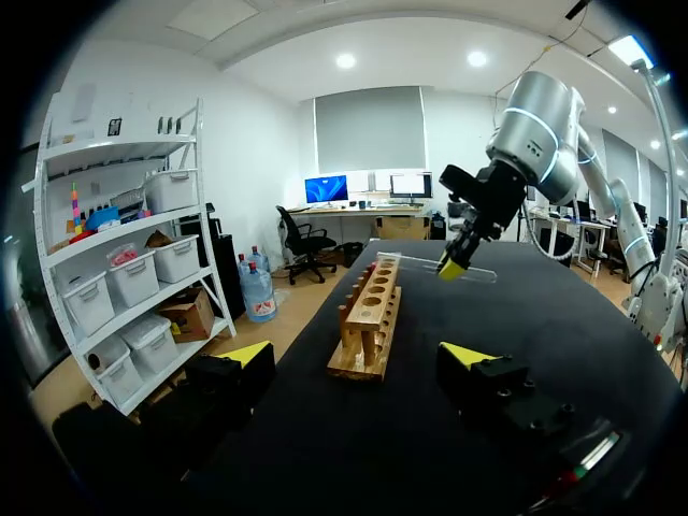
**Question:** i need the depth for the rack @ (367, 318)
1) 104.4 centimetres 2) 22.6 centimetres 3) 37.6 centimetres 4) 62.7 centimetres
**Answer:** 2) 22.6 centimetres

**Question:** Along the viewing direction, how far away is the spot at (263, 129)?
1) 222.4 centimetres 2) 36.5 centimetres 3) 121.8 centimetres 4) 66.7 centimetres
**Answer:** 1) 222.4 centimetres

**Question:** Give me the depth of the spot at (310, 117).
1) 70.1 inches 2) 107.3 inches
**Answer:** 2) 107.3 inches

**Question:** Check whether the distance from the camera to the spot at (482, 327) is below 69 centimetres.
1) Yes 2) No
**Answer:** 1) Yes

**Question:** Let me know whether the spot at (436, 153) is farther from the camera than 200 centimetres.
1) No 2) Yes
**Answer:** 2) Yes

